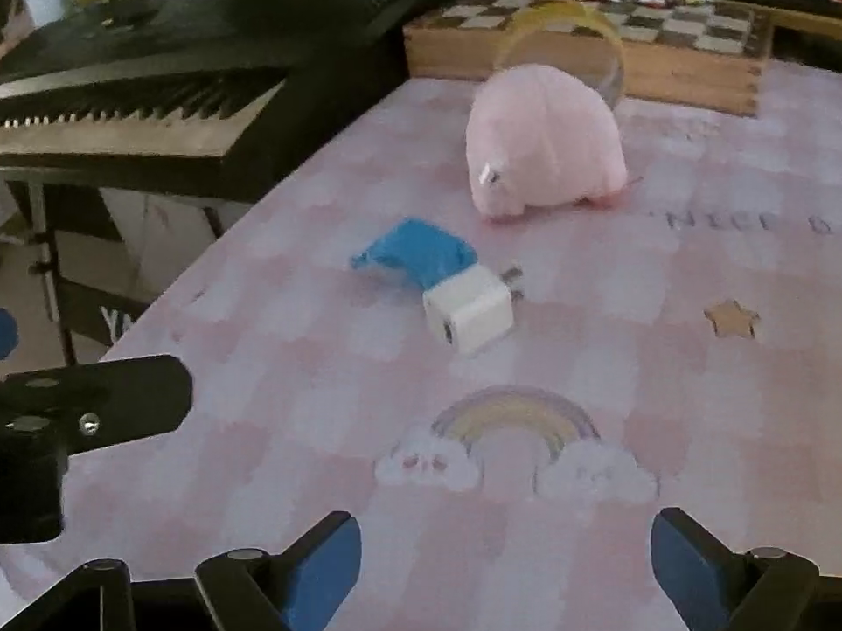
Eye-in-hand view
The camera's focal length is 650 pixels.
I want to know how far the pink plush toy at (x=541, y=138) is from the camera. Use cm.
Depth: 30.4 cm.
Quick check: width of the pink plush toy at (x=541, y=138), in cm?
I'd say 7.7 cm.
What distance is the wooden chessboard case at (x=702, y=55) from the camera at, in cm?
The wooden chessboard case at (x=702, y=55) sits about 40.2 cm away.
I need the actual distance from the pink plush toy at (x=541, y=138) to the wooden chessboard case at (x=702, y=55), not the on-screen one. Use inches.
About 7.3 in, straight-line.
